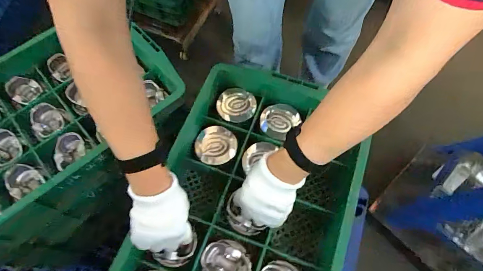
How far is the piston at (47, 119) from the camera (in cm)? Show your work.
Edge pixels: (30, 126), (62, 112)
Real span ≈ 7.2 cm
Apparent span = √((62 − 30)² + (126 − 112)²) = 35 px
Focal length ≈ 290 px
Depth = focal length × real span ÷ apparent span = 290 × 7.2 ÷ 35 = 59.7 cm
